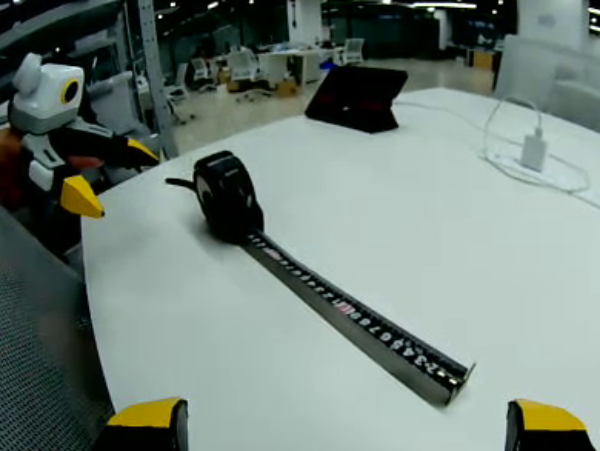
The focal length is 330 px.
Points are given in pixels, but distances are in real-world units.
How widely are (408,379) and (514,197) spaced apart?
30.5cm

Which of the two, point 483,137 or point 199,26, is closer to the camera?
point 483,137

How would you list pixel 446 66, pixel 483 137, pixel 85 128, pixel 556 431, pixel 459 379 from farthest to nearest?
pixel 446 66, pixel 483 137, pixel 85 128, pixel 459 379, pixel 556 431

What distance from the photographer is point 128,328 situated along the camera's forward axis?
0.249 meters

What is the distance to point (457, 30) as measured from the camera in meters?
4.725

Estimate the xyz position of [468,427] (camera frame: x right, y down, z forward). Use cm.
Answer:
(9.6, 12.0, 14.7)

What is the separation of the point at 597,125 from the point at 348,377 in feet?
3.784

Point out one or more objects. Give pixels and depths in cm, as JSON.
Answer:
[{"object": "case", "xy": [226, 193], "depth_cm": 31.3}]

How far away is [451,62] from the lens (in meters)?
4.938

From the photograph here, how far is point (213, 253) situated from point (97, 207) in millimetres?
129

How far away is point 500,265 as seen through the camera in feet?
0.848

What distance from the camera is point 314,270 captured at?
0.286 meters

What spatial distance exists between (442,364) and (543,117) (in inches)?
36.51

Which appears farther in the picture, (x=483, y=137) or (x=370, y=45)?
(x=370, y=45)

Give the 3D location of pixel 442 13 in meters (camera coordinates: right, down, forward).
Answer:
(2.467, -4.036, 4.713)

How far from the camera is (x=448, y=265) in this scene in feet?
0.878

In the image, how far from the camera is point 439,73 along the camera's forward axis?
4.368 m

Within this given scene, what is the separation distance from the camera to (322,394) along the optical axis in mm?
185
